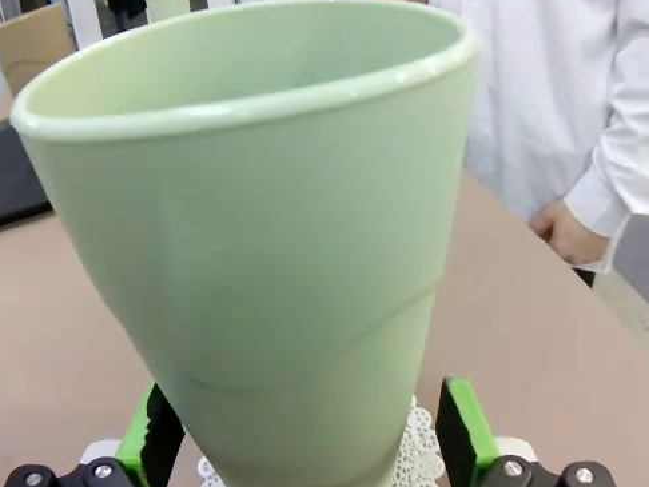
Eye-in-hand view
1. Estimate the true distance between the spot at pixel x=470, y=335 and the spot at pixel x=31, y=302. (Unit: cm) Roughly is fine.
26
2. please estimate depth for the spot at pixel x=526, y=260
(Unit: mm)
266
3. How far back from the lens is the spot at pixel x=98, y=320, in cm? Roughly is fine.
25
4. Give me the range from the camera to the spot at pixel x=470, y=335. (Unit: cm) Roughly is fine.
23
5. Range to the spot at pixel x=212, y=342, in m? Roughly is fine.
0.07
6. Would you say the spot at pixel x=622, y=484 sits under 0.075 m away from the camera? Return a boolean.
False
